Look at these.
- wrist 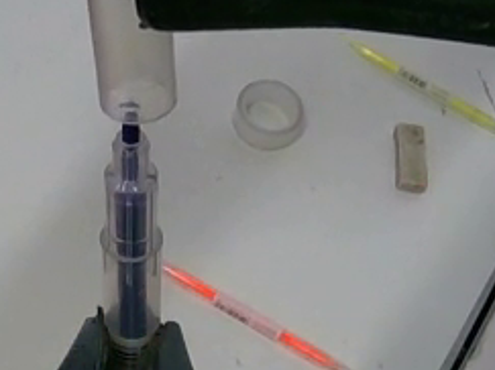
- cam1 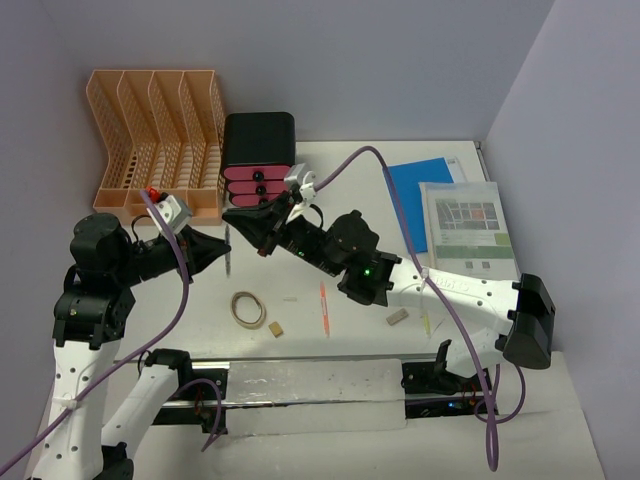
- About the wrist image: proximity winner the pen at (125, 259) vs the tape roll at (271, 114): pen
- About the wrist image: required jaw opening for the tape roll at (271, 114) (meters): 0.053
